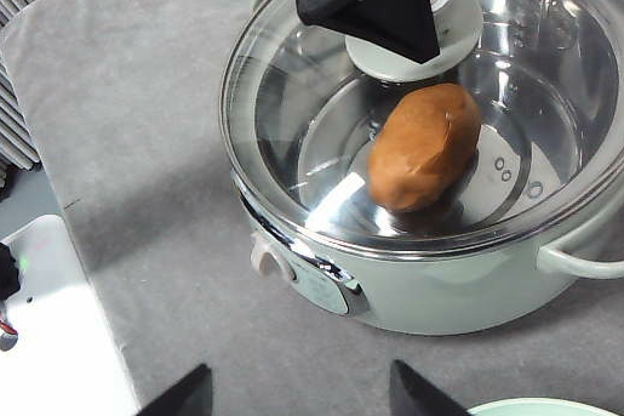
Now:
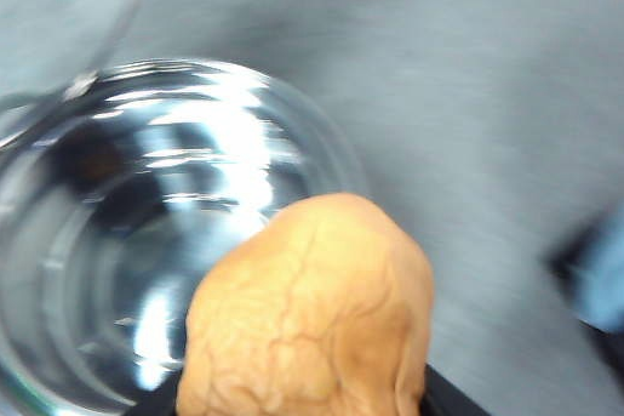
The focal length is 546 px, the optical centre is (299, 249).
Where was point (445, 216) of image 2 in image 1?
out of view
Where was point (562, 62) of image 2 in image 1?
out of view
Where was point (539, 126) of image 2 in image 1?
out of view
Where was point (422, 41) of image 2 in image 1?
out of view
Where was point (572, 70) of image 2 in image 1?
out of view
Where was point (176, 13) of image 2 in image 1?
out of view
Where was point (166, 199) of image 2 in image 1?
hidden
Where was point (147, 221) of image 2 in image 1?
hidden
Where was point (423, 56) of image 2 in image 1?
out of view
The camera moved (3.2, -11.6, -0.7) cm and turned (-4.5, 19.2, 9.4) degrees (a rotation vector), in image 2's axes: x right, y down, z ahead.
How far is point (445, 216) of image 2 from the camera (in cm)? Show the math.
Match in image 1: out of view, so can't triangulate
Estimated depth ≈ 46.1 cm
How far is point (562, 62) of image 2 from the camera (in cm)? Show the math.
Match in image 1: out of view, so can't triangulate
Estimated depth ≈ 51.2 cm
